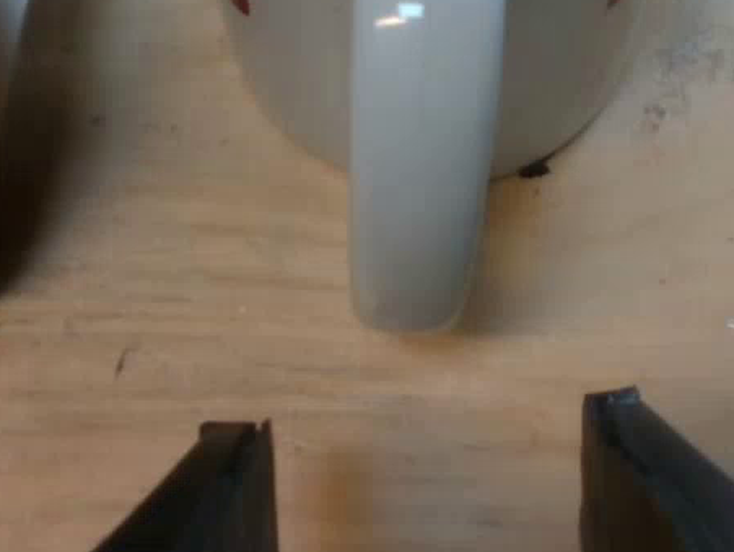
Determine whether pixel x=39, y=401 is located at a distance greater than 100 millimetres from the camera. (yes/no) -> yes
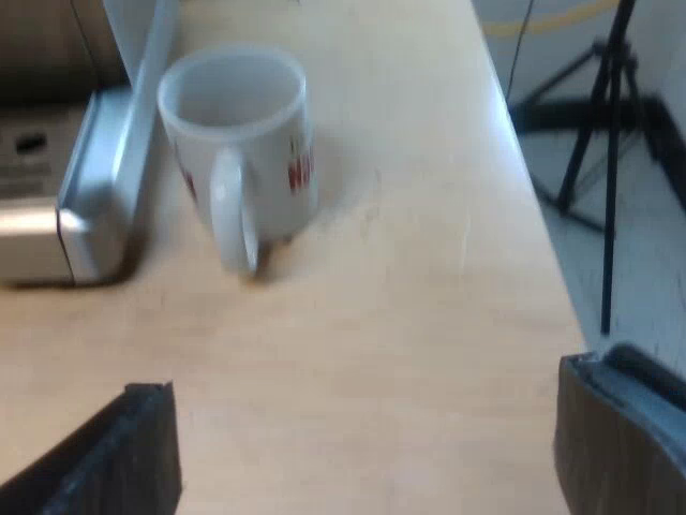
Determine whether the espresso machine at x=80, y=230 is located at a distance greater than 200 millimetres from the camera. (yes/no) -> yes
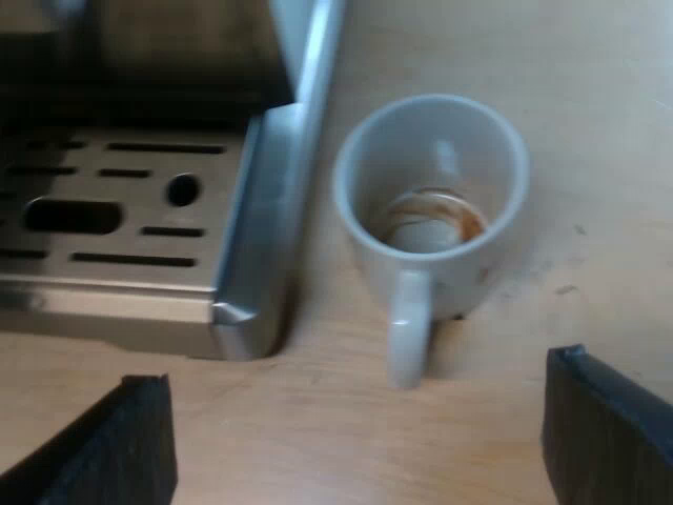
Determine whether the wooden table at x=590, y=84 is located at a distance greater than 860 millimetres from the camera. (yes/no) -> no
